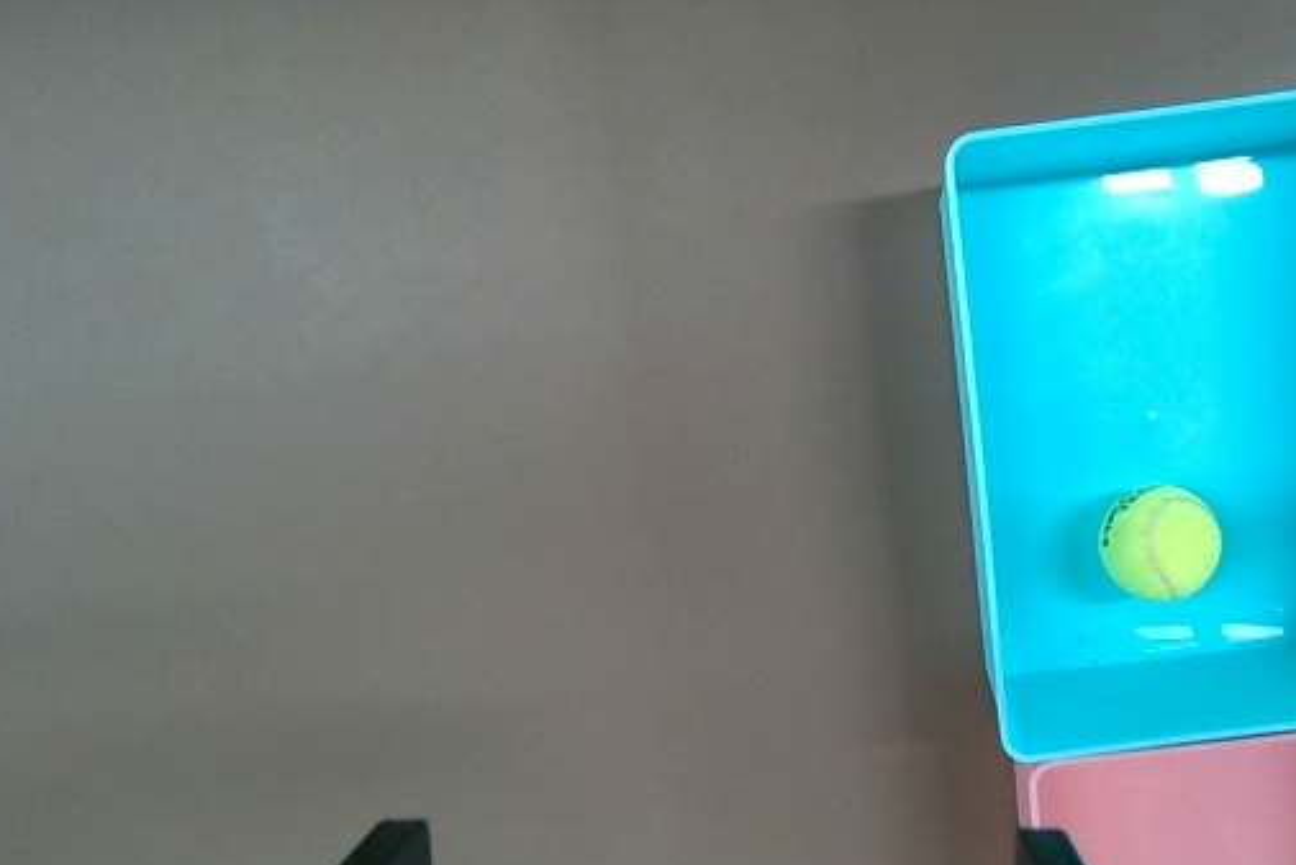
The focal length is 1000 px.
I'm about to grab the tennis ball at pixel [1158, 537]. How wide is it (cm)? Close to 6.4 cm.
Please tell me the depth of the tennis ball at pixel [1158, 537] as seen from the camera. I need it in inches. It's roughly 21.4 in from the lens.
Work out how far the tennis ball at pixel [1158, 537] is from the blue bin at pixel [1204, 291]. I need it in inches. About 6.0 in.
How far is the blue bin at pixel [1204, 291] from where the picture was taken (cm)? The blue bin at pixel [1204, 291] sits about 58.2 cm away.
